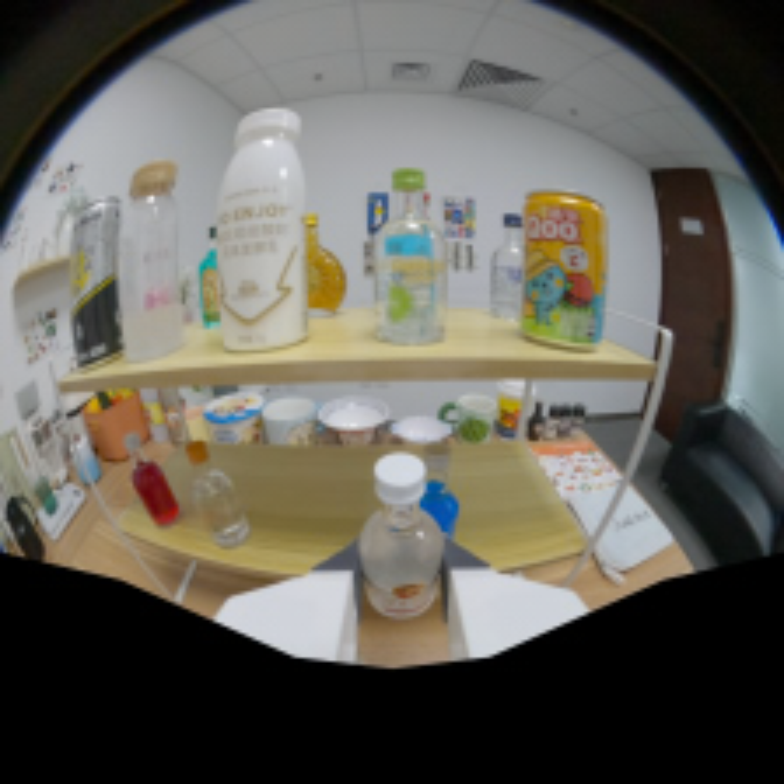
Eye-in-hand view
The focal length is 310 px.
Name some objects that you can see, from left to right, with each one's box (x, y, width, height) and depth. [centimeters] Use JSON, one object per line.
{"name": "red liquid bottle", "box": [126, 434, 52, 91], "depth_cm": 20.5}
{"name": "clear glass bottle", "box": [186, 441, 62, 105], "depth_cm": 19.9}
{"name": "clear glass bottle", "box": [200, 228, 20, 101], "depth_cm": 22.8}
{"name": "frosted bottle with wooden cap", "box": [217, 108, 91, 242], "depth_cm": 11.9}
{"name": "yellow glass bottle", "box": [304, 214, 42, 101], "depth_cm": 24.6}
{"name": "white bowl", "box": [318, 396, 70, 48], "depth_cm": 66.0}
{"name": "clear glass bottle", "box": [374, 168, 74, 175], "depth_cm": 14.2}
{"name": "white bowl", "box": [392, 416, 60, 28], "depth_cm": 66.7}
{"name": "blue bottle", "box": [420, 480, 38, 59], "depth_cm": 20.1}
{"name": "clear glass bottle", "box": [490, 214, 35, 108], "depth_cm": 23.0}
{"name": "orange soda can", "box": [522, 192, 87, 158], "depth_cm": 13.6}

